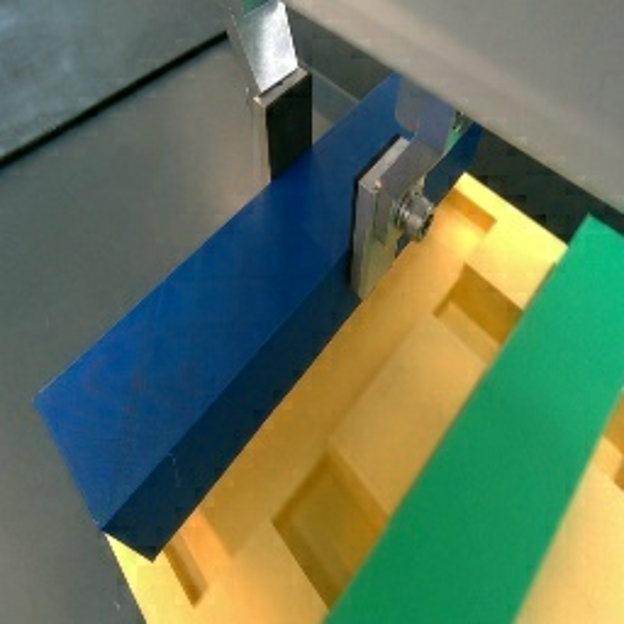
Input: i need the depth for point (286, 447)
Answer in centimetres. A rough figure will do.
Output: 16
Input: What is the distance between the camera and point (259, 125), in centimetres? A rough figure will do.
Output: 13
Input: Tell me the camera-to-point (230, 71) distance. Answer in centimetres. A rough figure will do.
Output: 38
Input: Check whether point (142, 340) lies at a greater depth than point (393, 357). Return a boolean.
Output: false
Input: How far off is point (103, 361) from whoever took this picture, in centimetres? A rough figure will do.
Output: 11
